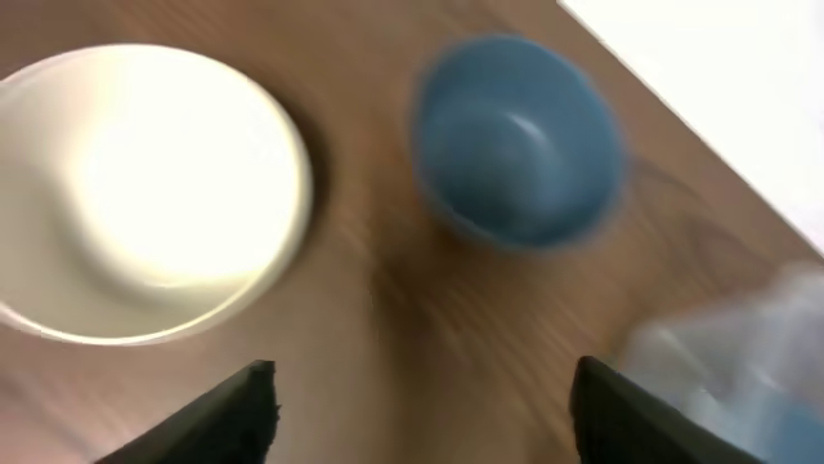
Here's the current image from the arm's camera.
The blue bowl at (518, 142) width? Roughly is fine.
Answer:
Around 6 in, I'd say.
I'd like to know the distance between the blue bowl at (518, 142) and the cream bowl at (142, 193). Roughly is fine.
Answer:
Best guess: 12 in.
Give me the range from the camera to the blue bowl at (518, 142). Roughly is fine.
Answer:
Maybe 15 in.
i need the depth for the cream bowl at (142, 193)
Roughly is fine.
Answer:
Approximately 11 in.
